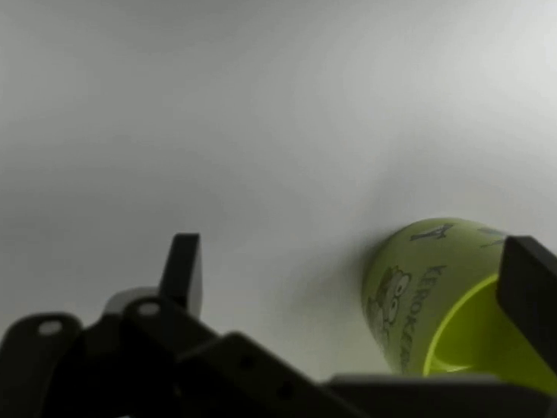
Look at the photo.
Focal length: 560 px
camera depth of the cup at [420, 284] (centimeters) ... 22.3
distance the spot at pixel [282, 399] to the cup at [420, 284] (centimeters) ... 14.9
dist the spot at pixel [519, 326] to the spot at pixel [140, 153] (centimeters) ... 18.2
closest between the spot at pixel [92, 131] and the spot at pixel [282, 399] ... spot at pixel [282, 399]
